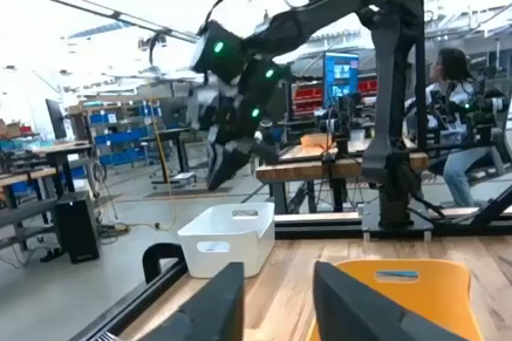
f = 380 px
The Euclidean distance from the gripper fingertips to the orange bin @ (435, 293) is 37.4 cm.
